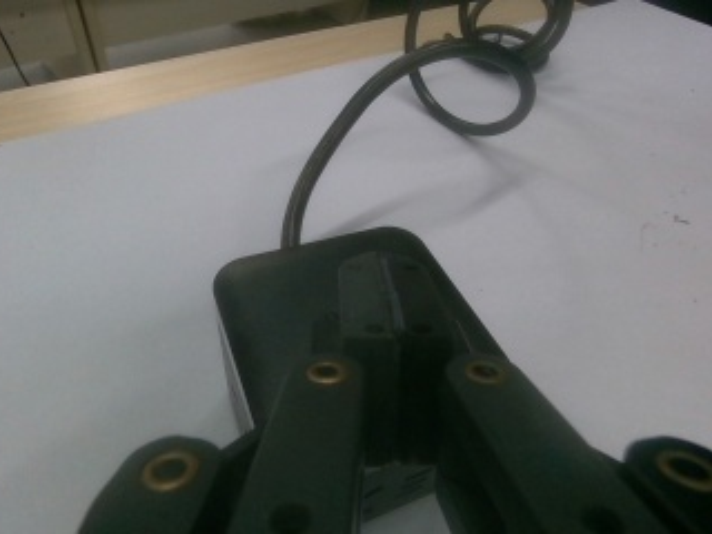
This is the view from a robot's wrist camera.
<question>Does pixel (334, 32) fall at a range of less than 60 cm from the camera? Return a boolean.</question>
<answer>True</answer>
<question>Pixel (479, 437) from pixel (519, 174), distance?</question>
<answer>23.0 cm.</answer>
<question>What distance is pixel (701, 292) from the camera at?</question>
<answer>22.2 cm.</answer>
